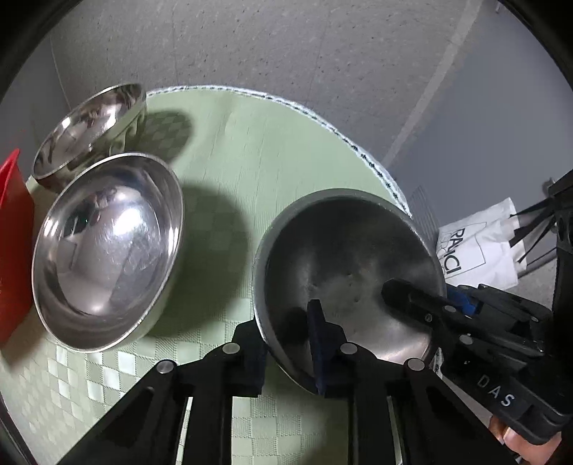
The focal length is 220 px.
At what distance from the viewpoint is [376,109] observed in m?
0.796

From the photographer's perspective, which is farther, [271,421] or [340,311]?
[340,311]

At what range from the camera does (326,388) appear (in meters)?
0.063

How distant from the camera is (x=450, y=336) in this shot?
0.270ft

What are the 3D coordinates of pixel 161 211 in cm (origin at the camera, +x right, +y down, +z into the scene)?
(-8.9, -2.4, 13.5)

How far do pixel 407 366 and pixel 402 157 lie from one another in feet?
4.195

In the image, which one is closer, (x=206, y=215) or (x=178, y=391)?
(x=178, y=391)

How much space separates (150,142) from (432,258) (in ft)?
0.898

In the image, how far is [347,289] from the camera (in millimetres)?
146

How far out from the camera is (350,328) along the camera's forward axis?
0.439ft

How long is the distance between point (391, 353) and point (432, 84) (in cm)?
108.1

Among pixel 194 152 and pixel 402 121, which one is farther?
pixel 402 121

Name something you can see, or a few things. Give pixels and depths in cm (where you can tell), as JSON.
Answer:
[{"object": "medium steel bowl", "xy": [107, 250]}, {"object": "large steel bowl", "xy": [343, 264], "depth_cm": 14.9}, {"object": "round green-clothed table", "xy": [250, 142], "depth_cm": 19.1}, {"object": "smaller steel bowl", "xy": [89, 129]}, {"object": "red container", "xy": [11, 243]}]

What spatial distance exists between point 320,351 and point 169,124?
254 millimetres

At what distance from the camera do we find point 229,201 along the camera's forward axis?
162mm

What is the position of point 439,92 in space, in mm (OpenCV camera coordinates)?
(681, -695, 640)

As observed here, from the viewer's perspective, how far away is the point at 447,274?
1.915ft

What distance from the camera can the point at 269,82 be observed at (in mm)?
671
